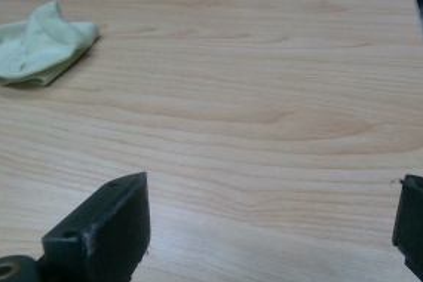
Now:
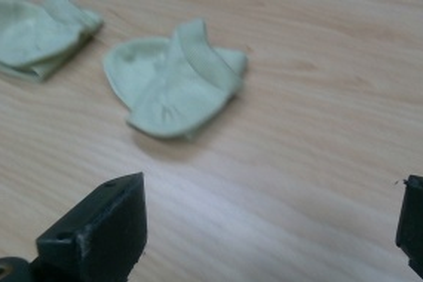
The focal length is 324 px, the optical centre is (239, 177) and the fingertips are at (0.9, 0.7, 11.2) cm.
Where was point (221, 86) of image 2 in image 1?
[70, 42]
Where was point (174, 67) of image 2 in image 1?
[32, 37]
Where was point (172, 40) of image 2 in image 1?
[30, 19]
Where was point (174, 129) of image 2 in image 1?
[27, 72]
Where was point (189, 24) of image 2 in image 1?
[43, 5]
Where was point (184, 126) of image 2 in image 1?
[36, 69]
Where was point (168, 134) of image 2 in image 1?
[21, 75]
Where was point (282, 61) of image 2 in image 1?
[130, 29]
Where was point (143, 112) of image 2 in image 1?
[2, 66]
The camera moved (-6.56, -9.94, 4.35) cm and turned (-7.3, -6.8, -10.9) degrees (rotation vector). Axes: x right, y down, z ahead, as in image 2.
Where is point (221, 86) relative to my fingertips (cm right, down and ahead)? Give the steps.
Match in image 1: (70, 42)
Lens distortion: small
Corrected for the turn = (70, 42) rotated by (7.3, 6.8, 10.9) degrees = (139, -28)
Parallax in y = -28 - 86 = -114 px
Pixels from centre = -28 - 177 = -205 px
Depth = (focal length * move down - pixels from centre * move ahead) / parallax = (324 * (-9.94) - (-205) * 4.35) / (-114) = (-3220.56 - (-891.75)) / (-114) = -2328.81 / (-114) = 20.4 cm
Right of the camera = (x - centre x) * depth / focal length = (221 - 239) * 20.4 / 324 = -1.1 cm
Down from the camera = (y - centre y) * depth / focal length = (86 - 177) * 20.4 / 324 = -5.7 cm
From the fingertips = (right, down, depth) - fingertips = (-1.1, -5.7, 20.4) - (0.9, 0.7, 11.2) = (-2.0, -6.4, 9.2) cm
Between the fingers? no
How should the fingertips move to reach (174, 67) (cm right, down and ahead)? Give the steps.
Match in image 1: (32, 37)
Lens distortion: small
Corrected for the turn = (32, 37) rotated by (7.3, 6.8, 10.9) degrees = (103, -39)
Parallax in y = -39 - 67 = -106 px
Pixels from centre = -39 - 177 = -216 px
Depth = (focal length * move down - pixels from centre * move ahead) / parallax = (324 * (-9.94) - (-216) * 4.35) / (-106) = (-3220.56 - (-939.6)) / (-106) = -2280.96 / (-106) = 21.5 cm
Right of the camera = (x - centre x) * depth / focal length = (174 - 239) * 21.5 / 324 = -4.3 cm
Down from the camera = (y - centre y) * depth / focal length = (67 - 177) * 21.5 / 324 = -7.3 cm
From the fingertips = (right, down, depth) - fingertips = (-4.3, -7.3, 21.5) - (0.9, 0.7, 11.2) = (-5.2, -8.0, 10.3) cm
Between the fingers? no
